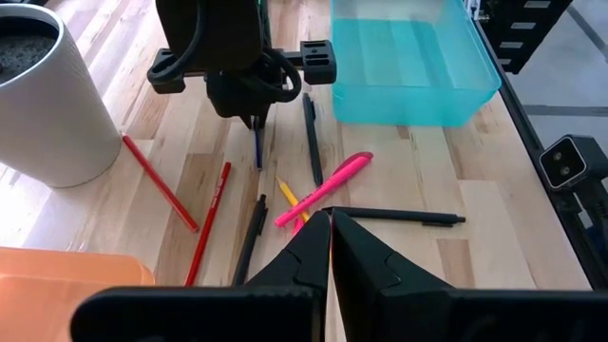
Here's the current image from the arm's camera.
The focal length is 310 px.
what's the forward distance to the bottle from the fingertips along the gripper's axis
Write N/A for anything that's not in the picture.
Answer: N/A
Would the gripper still be short of the yellow pencil located at (289, 198) after advancing 10 cm in the direction it points? True or false? Write N/A for anything that's not in the picture.
Answer: True.
Point to a pink pen, then give the depth in centimeters. Write N/A for anything that's not in the picture.
Answer: (323, 188), 32.2 cm
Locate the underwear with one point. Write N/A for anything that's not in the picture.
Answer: N/A
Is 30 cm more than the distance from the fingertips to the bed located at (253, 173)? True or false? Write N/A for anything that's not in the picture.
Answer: N/A
